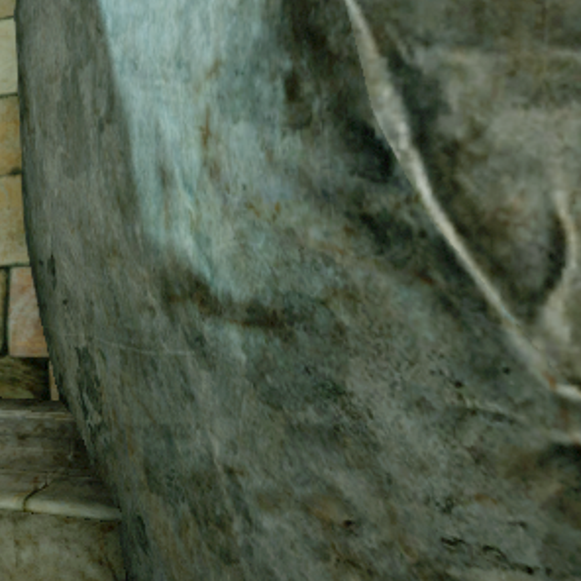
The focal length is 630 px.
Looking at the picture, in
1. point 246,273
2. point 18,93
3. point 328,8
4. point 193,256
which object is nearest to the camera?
point 328,8

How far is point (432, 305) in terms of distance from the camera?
85cm

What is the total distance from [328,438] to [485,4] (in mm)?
745

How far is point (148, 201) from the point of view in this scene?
1.36 metres

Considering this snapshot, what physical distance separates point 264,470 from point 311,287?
1.44 feet

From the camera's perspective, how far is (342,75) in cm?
84

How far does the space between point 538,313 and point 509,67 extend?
328 millimetres

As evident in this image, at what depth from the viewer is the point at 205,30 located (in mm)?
1089

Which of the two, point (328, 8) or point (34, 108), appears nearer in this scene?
point (328, 8)

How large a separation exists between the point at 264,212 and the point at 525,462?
1.81 ft

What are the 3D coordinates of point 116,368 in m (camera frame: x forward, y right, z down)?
(1.72, -0.42, 0.18)

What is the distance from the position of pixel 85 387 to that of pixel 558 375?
1.59 metres

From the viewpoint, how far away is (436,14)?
0.79 m

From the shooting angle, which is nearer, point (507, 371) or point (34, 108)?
point (507, 371)

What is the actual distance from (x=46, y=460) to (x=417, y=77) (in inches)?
73.6

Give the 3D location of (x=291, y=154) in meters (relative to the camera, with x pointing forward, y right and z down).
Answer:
(0.96, 0.01, -0.21)

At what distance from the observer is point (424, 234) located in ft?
2.66

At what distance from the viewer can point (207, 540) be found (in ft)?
4.90

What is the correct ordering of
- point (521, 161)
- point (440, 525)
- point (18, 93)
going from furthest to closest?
1. point (18, 93)
2. point (440, 525)
3. point (521, 161)

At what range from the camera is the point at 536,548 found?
0.88 meters

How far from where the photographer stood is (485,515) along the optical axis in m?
0.92

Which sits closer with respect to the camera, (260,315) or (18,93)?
(260,315)

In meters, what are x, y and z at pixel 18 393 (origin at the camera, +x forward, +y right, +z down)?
(2.54, -0.94, 0.35)
